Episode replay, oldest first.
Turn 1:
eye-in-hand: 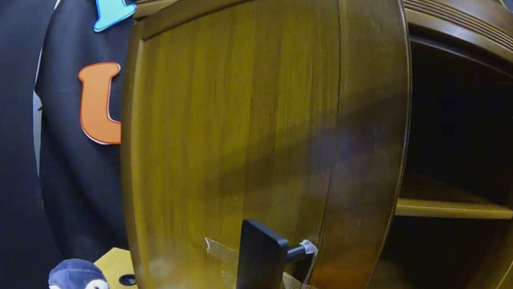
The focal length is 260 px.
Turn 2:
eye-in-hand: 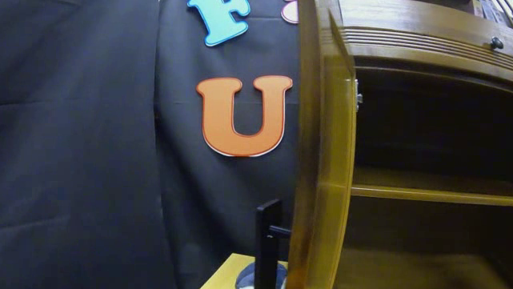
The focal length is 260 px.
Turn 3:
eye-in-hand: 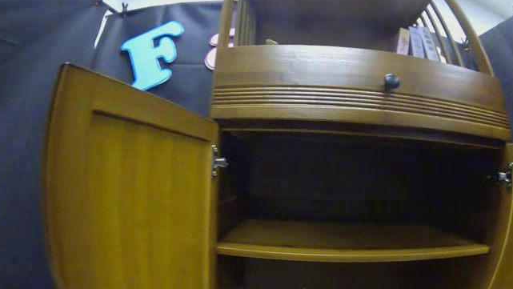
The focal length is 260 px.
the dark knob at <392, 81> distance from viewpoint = 33 cm
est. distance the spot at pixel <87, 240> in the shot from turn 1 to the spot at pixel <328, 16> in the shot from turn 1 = 97 cm
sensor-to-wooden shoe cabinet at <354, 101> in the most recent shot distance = 35 cm
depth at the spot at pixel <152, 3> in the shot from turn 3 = 89 cm
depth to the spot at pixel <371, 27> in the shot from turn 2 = 32 cm
